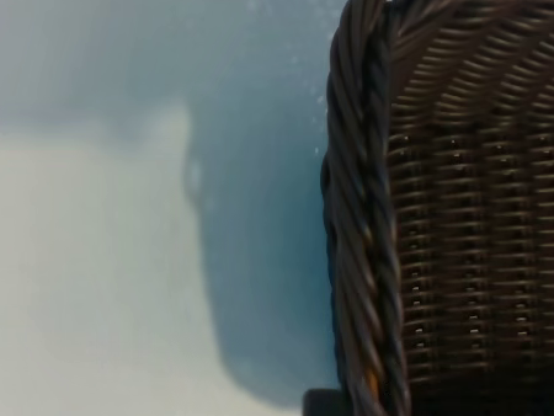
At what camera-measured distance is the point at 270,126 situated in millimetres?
323

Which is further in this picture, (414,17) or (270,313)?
(270,313)

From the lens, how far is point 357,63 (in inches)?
8.66

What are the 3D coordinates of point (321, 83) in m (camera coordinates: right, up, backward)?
(0.023, 0.065, -0.333)

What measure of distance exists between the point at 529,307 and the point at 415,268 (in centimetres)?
6.8

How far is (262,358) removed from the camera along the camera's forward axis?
315 millimetres

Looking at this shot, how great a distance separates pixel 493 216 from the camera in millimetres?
336

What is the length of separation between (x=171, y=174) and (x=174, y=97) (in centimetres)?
3.7

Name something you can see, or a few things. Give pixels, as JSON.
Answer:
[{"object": "basket", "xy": [361, 248]}]

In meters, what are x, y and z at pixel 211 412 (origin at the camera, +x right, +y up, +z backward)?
(-0.032, -0.099, -0.305)

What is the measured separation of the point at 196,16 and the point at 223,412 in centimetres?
19.5

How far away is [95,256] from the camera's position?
293mm

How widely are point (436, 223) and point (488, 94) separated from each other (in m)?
0.07

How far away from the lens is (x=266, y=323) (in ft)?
1.04

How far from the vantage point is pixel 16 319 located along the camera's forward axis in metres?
0.28

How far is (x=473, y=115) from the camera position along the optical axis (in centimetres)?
33.1
